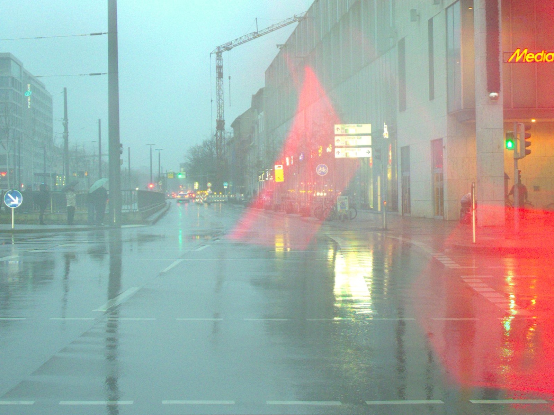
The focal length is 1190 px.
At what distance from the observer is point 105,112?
39742 millimetres

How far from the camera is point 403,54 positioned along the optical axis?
56200 millimetres

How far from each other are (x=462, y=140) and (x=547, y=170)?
3.95 meters

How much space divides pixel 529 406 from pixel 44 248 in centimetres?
3268

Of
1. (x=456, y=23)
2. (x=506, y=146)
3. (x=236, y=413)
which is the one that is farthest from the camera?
(x=456, y=23)

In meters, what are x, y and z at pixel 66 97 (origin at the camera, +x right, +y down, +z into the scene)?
(-6.99, -3.65, 39.33)

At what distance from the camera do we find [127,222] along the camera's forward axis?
45.6 metres

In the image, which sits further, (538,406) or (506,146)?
(506,146)

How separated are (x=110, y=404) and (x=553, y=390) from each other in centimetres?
326

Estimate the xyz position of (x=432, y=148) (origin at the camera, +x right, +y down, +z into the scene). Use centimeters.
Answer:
(737, -279, 5625)

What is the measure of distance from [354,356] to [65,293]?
68.3 feet

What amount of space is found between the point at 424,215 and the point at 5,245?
25.2 m

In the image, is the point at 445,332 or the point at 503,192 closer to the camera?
the point at 503,192

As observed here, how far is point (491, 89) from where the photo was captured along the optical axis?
45.2 metres

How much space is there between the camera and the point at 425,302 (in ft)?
186

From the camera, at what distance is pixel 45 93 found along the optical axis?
39.1 m

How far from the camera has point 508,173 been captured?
148ft

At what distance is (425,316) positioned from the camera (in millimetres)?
56565

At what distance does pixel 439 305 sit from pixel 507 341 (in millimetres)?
11223

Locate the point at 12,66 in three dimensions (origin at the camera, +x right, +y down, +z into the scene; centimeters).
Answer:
(-873, -464, 3899)

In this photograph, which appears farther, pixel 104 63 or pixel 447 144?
pixel 447 144

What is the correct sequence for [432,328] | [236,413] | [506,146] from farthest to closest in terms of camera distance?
1. [432,328]
2. [506,146]
3. [236,413]

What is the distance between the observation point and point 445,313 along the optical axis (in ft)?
185
